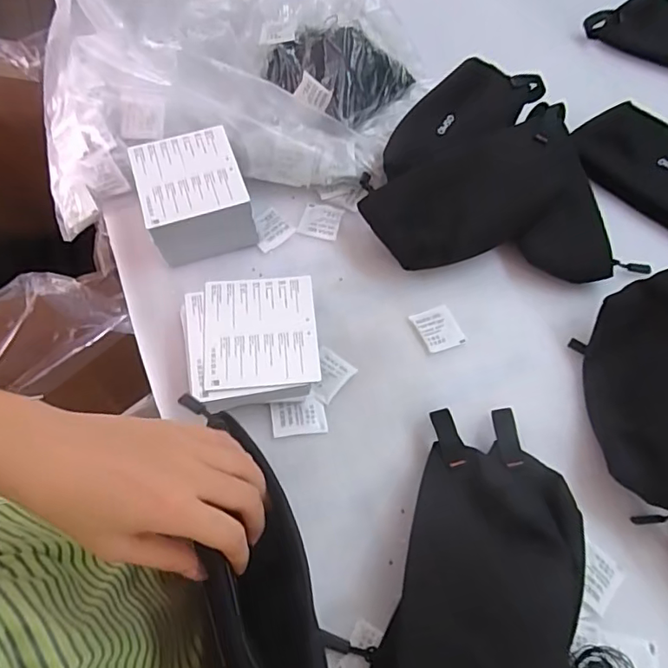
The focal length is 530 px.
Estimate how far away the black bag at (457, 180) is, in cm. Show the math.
Edges: (373, 232), (575, 157)
True size ≈ 20.5 cm
Size in the image = √((575 − 373)² + (232 − 157)²) = 215 px
Distance = focal length × true size ÷ size in the image = 530 × 20.5 ÷ 215 = 50.5 cm
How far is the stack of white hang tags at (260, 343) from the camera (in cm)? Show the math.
Edges: (184, 343), (318, 343)
True size ≈ 11.1 cm
Size in the image = 318 − 184 = 134 px
Distance = focal length × true size ÷ size in the image = 530 × 11.1 ÷ 134 = 43.9 cm
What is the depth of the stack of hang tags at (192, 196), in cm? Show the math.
Edges: (178, 135), (209, 257)
True size ≈ 11.7 cm
Size in the image = √((209 − 178)² + (257 − 135)²) = 126 px
Distance = focal length × true size ÷ size in the image = 530 × 11.7 ÷ 126 = 49.2 cm
